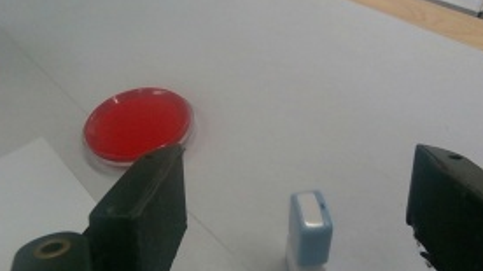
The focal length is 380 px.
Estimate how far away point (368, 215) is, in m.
0.233
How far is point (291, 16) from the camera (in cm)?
40.7
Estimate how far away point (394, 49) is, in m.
0.359
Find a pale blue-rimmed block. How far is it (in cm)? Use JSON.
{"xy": [312, 228], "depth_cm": 16.0}
